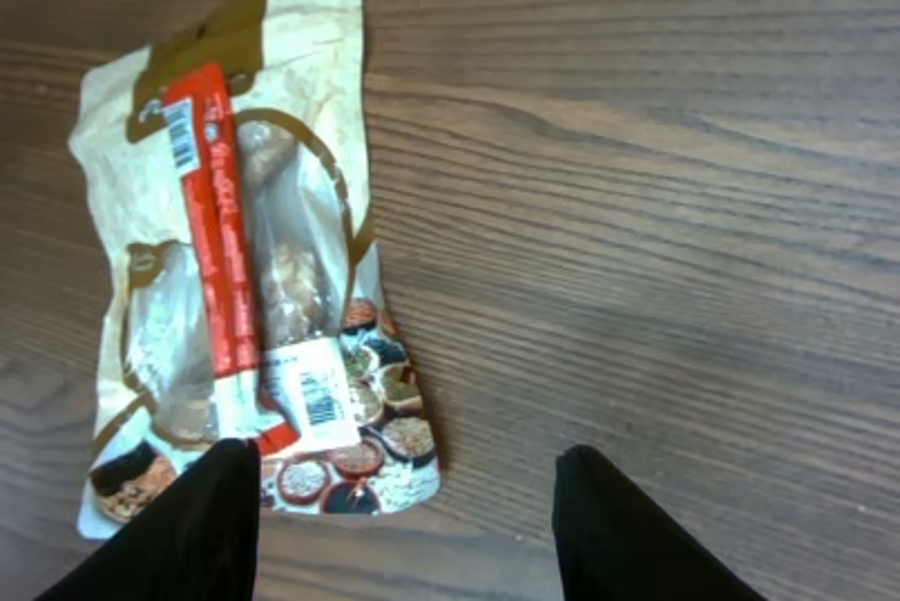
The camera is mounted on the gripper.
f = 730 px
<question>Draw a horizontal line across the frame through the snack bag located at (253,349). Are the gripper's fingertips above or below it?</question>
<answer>below</answer>
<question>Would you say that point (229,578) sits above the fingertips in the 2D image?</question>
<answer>no</answer>
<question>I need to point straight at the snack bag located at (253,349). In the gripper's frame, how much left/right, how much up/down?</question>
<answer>6.0 cm left, then 8.6 cm down</answer>
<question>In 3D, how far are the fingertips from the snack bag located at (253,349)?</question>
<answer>about 18.3 cm</answer>
